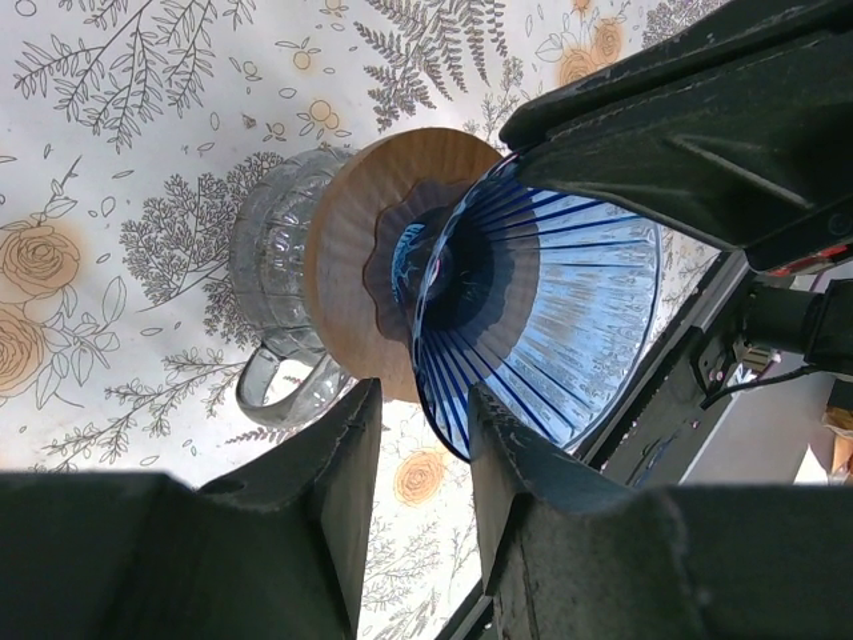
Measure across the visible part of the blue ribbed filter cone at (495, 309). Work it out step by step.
Real size ≈ 9.1 cm
Edges: (393, 260), (630, 375)
Size in pixels = √((630 − 393)² + (375 − 260)²) = 263 px
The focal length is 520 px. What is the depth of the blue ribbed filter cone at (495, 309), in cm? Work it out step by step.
Depth = focal length × real size ÷ size in pixels = 520 × 9.1 ÷ 263 = 18.0 cm
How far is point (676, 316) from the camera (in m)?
0.49
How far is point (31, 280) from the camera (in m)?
0.21
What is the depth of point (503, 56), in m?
0.32
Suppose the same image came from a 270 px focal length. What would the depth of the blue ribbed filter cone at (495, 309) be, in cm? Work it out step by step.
Depth = focal length × real size ÷ size in pixels = 270 × 9.1 ÷ 263 = 9.3 cm
